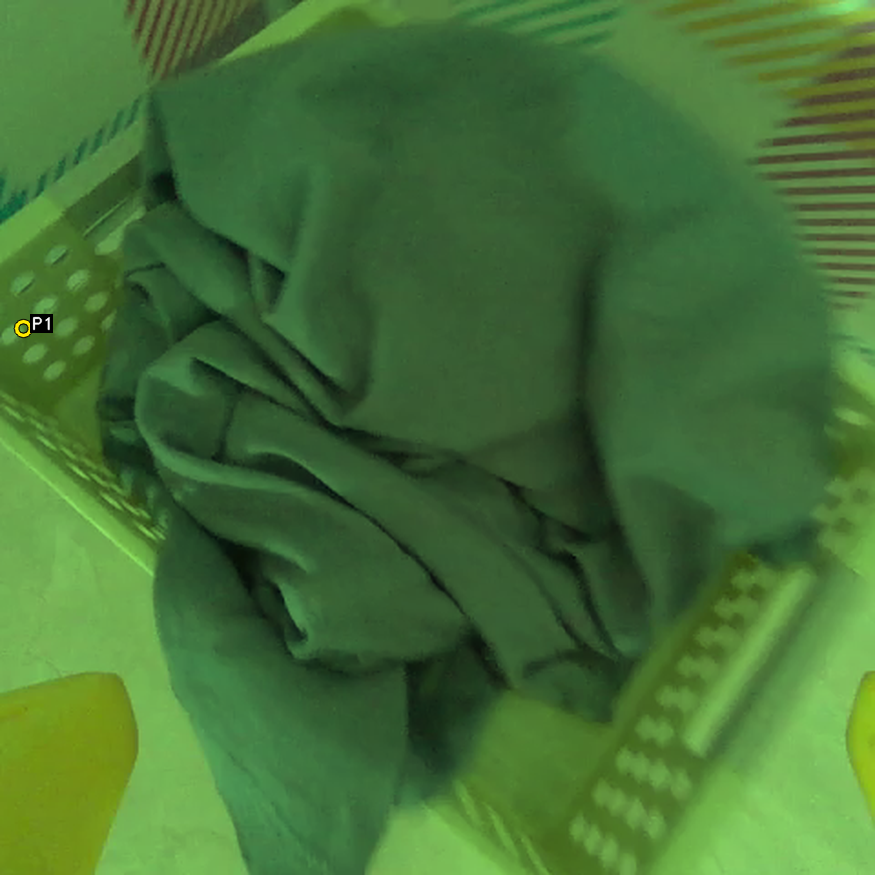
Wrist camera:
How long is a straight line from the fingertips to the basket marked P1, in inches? roughly 9.4 inches
